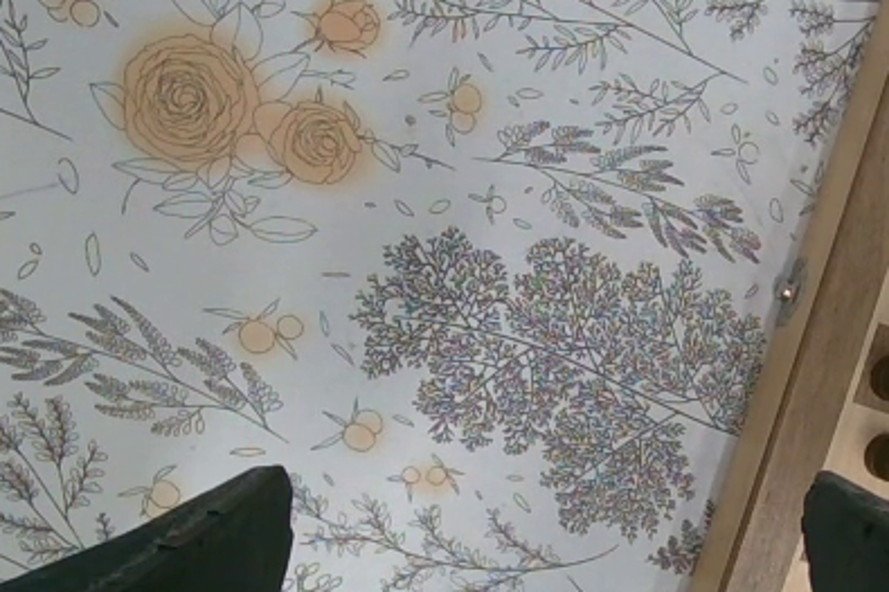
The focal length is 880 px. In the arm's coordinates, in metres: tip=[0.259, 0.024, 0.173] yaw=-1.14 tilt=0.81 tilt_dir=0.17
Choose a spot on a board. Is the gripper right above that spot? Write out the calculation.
Board: pixel (840, 286)
Where the gripper would land: (424, 384)
Error right in the image ≈ 0.145 m
Error up in the image ≈ 0.036 m
Image right, in the arm's axes = (cos(yaw), sin(yaw)) = (cos(-1.14), sin(-1.14)) = (0.418, -0.909)
Image up, in the arm's axes = (-sin(yaw), cos(yaw)) = (0.909, 0.418)
Move = error right × image right + error up × image up = 0.145 × (0.418, -0.909) + 0.036 × (0.909, 0.418) = (0.093, -0.117) m
New position = tip + move = (0.259, 0.024) + (0.093, -0.117) = (0.352, -0.093) m
Length of the move = √(0.093² + (-0.117)²) = 0.149 m
Lined up (within 0.02 m)? 0.149 ≥ 0.02, so no
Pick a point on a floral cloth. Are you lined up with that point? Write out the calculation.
Floral cloth: pixel (507, 163)
Where the gripper would land: (424, 384)
Error right in the image ≈ 0.029 m
Error up in the image ≈ 0.077 m
Image right, in the arm's axes = (cos(yaw), sin(yaw)) = (cos(-1.14), sin(-1.14)) = (0.418, -0.909)
Image up, in the arm's axes = (-sin(yaw), cos(yaw)) = (0.909, 0.418)
Move = error right × image right + error up × image up = 0.029 × (0.418, -0.909) + 0.077 × (0.909, 0.418) = (0.082, 0.006) m
New position = tip + move = (0.259, 0.024) + (0.082, 0.006) = (0.341, 0.030) m
Length of the move = √(0.082² + 0.006²) = 0.082 m
Lined up (within 0.02 m)? 0.082 ≥ 0.02, so no
